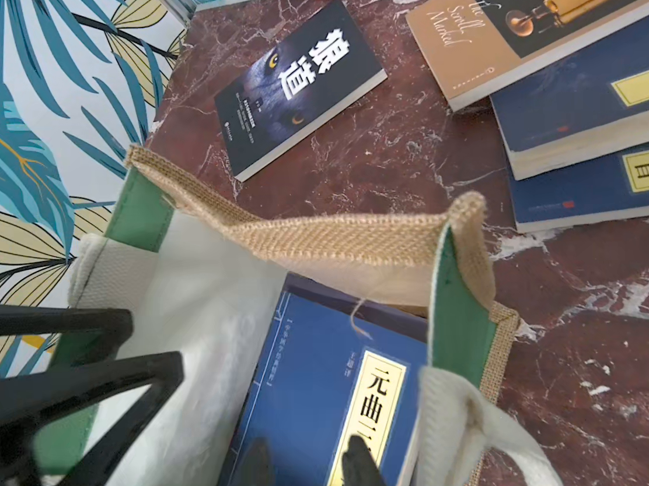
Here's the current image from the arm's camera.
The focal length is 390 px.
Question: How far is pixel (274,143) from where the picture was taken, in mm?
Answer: It's about 472 mm away.

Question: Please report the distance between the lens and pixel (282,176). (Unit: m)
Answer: The depth is 0.472 m.

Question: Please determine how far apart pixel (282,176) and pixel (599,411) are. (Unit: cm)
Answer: Estimated: 35.6 cm.

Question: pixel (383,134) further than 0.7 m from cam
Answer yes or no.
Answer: no

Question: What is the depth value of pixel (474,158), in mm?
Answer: About 374 mm from the camera.

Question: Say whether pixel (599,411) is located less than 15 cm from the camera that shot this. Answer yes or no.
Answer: no

